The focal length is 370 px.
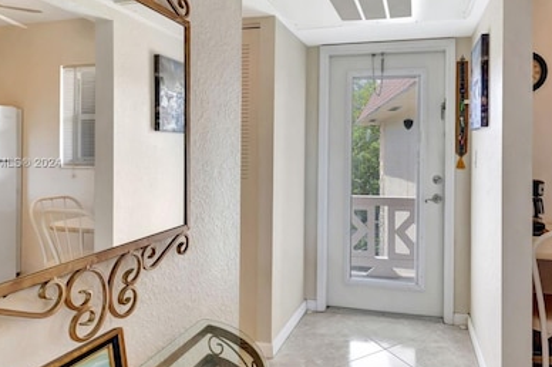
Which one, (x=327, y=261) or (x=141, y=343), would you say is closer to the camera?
(x=141, y=343)

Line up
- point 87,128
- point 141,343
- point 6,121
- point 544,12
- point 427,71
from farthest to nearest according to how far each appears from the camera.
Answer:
point 427,71 → point 544,12 → point 141,343 → point 87,128 → point 6,121

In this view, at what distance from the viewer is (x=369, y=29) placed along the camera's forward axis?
2.46 meters

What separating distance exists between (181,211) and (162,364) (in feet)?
1.49

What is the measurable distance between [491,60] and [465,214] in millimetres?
1246

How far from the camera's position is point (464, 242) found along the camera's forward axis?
268 centimetres

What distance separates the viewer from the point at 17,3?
81cm

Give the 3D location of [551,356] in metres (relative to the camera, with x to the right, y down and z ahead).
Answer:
(1.72, 1.08, 2.10)

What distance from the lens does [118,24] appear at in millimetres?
1028

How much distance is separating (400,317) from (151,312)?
231 cm

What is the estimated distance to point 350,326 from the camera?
2807 mm

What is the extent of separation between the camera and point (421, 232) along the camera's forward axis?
9.33ft

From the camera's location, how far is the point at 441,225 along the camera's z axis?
2.78 m

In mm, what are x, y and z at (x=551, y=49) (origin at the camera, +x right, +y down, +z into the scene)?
(1669, -815, 1945)

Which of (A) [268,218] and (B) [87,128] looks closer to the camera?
(B) [87,128]

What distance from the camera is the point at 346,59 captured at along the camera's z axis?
2929mm

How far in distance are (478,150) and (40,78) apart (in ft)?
7.60

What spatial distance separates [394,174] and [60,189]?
97.4 inches

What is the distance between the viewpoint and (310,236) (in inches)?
122

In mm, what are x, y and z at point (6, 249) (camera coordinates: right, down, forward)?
(-505, 123, 814)

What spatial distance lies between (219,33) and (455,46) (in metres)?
2.01

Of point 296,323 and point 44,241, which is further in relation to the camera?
point 296,323

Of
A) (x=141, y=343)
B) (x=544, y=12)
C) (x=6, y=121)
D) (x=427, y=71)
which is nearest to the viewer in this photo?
(x=6, y=121)
